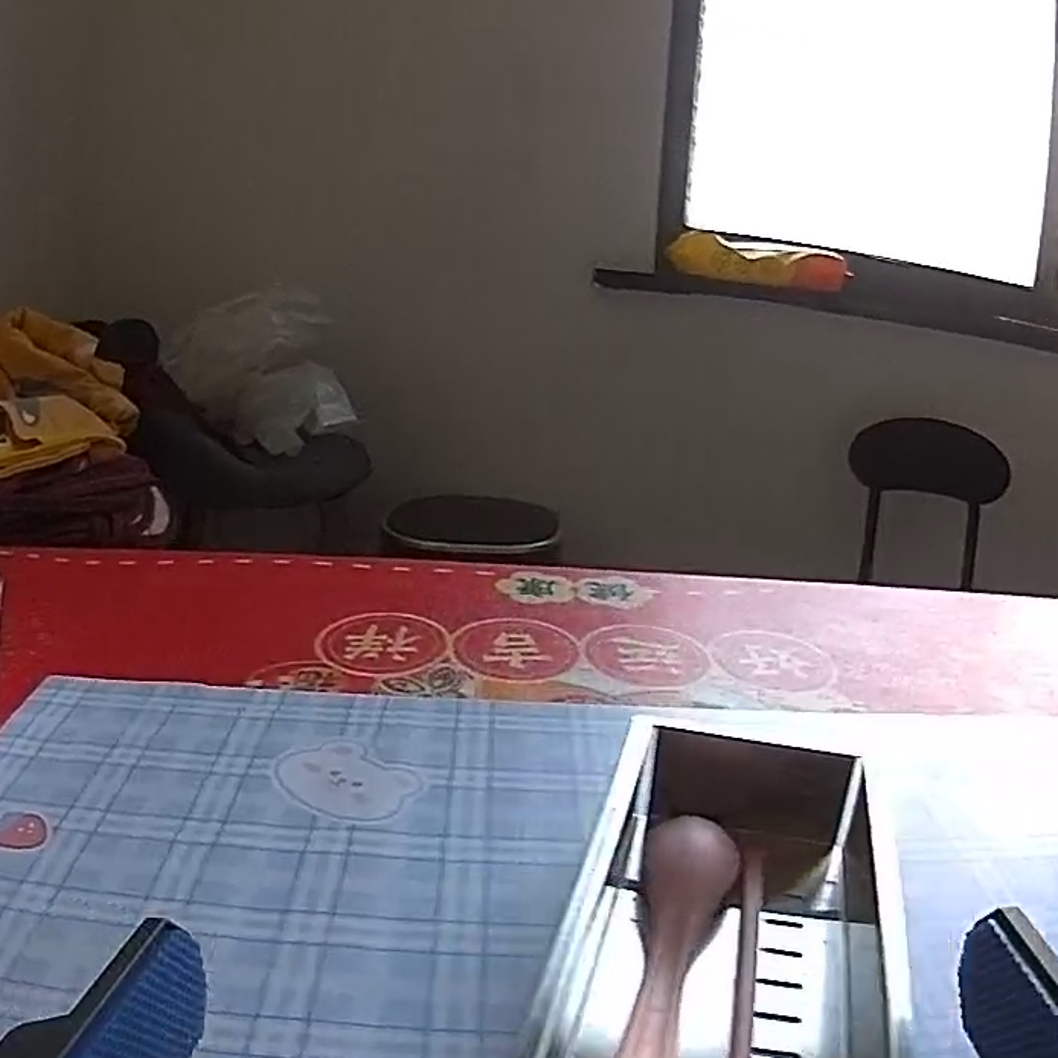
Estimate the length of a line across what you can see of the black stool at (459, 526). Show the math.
True size ≈ 22.8 cm
Edges: (383, 523), (560, 531)
Apparent size = √((560 − 383)² + (531 − 523)²) = 177 px
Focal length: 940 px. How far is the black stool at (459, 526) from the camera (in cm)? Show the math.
Depth = focal length × true size / apparent size = 940 × 22.8 / 177 = 121.1 cm
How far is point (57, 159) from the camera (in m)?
1.019
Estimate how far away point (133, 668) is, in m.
0.451
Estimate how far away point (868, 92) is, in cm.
126.6
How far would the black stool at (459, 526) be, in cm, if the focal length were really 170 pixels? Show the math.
Depth = focal length × true size / apparent size = 170 × 22.8 / 177 = 21.9 cm
